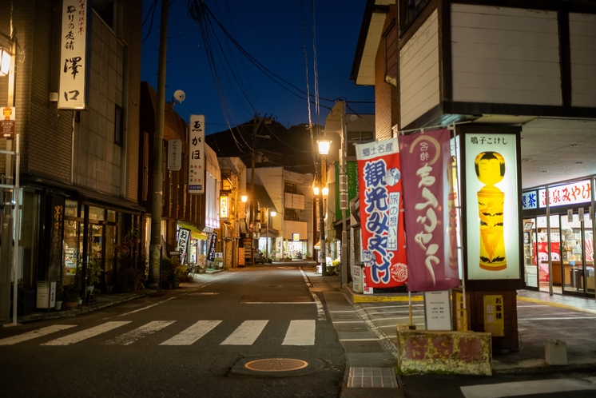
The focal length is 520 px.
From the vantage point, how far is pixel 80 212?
55.0 ft

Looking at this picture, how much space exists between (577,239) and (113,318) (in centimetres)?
1410

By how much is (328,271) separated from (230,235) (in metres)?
17.5

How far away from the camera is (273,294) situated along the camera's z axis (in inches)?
790

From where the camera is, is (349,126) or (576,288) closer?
(576,288)

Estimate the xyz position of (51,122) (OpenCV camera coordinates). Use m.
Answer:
(-7.29, -2.26, 15.28)

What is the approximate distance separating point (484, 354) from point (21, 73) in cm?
1346

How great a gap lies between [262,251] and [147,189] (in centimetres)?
4368

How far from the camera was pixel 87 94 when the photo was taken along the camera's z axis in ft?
49.5

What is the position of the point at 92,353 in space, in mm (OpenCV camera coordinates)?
(-3435, 2581, 8625)

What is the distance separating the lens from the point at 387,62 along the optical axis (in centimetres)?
1609

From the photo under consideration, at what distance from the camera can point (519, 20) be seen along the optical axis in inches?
318

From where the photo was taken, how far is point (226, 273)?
37.4 metres

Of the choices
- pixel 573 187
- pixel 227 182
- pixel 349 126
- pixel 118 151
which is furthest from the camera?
pixel 227 182

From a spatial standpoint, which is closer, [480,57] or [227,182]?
[480,57]

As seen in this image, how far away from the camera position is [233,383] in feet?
22.6

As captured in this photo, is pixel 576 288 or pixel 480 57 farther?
pixel 576 288

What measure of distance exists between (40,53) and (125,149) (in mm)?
7563

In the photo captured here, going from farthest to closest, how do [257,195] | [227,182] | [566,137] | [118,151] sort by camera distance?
1. [257,195]
2. [227,182]
3. [118,151]
4. [566,137]

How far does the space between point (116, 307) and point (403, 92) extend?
1145 cm

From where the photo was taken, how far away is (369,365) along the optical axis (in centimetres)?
793

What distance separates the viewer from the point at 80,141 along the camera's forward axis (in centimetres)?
1742

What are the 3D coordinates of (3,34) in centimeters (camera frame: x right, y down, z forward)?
(-757, -422, 1328)
